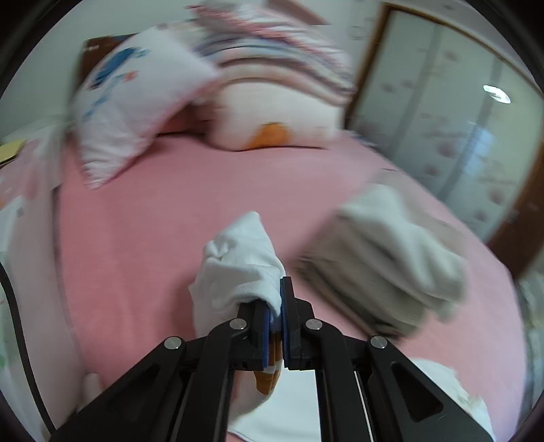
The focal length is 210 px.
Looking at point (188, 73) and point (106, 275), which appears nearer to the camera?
point (106, 275)

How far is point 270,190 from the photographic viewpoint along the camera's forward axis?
1.639 ft

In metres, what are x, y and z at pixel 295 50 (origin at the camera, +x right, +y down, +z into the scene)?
(0.078, -0.533, 0.459)

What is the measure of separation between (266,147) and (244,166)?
0.20 m

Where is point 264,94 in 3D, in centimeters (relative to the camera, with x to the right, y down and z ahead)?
(-1.4, -39.6, 52.9)

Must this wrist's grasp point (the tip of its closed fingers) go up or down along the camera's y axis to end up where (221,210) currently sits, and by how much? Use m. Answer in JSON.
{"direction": "up", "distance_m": 0.069}

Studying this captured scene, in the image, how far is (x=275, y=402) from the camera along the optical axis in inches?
6.56

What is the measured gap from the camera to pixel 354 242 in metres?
0.25

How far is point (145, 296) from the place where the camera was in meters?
0.22

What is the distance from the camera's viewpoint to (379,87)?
1656 mm

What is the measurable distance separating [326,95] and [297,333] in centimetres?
83.2

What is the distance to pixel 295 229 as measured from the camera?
0.41 meters

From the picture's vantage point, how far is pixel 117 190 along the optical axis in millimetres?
352

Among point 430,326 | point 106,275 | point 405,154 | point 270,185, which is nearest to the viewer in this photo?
point 106,275

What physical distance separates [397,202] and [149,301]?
358 millimetres

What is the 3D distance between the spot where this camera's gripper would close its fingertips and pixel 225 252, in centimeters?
3.5

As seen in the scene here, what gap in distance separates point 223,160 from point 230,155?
2.01 inches

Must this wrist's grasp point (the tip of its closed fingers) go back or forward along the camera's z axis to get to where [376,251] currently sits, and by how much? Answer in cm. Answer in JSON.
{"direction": "forward", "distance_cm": 11.0}

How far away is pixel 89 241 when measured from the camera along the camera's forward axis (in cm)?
24.4

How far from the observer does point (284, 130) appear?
2.124ft

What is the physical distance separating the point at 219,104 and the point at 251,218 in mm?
473

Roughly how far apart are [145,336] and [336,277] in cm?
26.6

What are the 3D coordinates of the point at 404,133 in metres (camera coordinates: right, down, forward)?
(1.366, -0.969, 1.659)

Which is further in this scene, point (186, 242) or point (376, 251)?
point (186, 242)

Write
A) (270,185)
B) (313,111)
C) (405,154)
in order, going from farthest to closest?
1. (405,154)
2. (313,111)
3. (270,185)

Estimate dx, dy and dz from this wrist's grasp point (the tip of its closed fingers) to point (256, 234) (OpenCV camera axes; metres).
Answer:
(-0.009, -0.031, 0.026)
